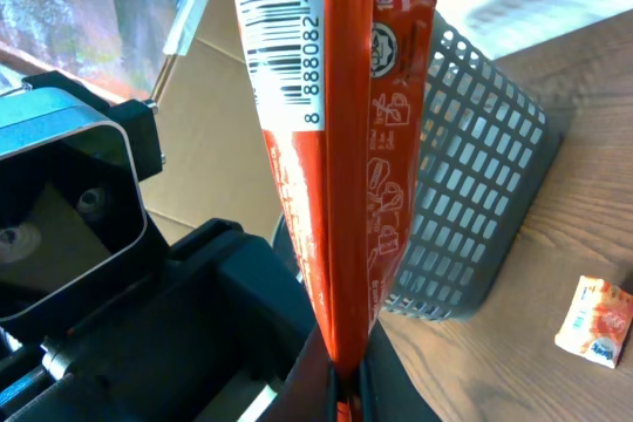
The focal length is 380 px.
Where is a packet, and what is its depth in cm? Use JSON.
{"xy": [591, 338], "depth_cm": 35.0}
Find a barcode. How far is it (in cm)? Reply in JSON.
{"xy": [280, 24], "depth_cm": 6.2}
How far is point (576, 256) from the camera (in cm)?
44.8
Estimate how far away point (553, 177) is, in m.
0.528
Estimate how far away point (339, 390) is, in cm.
6.9
